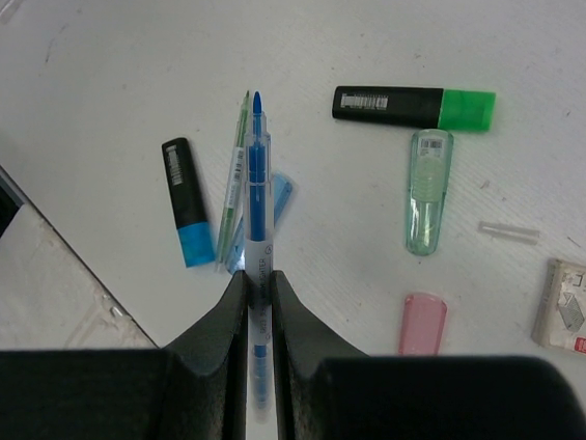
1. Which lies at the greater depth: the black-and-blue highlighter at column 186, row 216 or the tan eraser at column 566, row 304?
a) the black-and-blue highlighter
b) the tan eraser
a
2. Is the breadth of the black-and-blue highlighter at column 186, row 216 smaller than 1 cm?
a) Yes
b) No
b
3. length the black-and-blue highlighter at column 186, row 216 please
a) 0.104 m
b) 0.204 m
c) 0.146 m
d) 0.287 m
a
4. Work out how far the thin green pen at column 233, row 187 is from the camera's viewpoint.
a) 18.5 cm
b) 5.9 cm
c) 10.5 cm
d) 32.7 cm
d
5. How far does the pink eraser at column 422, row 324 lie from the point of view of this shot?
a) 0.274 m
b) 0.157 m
a
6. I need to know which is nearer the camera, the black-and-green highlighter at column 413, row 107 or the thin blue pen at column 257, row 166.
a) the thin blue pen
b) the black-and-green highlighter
a
